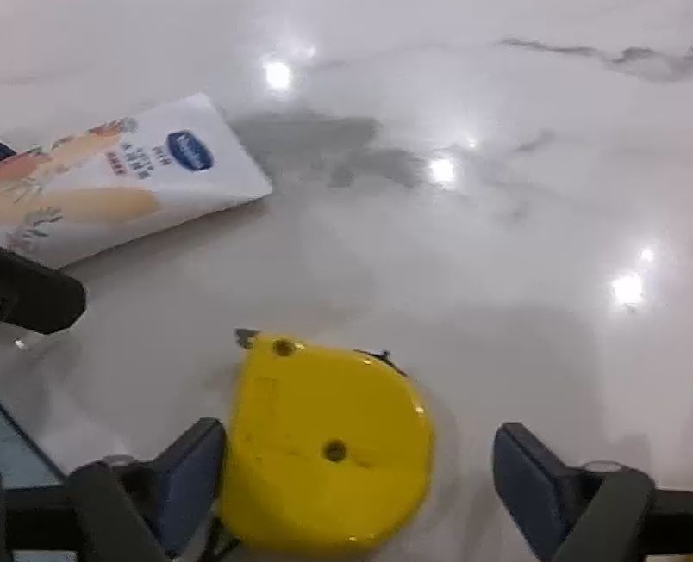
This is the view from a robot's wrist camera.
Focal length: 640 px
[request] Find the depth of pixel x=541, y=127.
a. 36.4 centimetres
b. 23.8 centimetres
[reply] b
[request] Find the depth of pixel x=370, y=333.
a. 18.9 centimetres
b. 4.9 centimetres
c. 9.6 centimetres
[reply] a
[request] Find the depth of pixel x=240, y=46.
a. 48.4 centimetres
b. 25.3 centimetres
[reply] b
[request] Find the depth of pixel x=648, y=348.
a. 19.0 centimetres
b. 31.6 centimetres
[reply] a
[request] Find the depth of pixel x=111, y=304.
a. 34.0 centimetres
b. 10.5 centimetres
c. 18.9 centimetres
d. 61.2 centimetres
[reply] c
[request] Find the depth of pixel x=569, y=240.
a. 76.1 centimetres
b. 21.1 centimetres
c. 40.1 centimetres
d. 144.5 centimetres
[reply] b
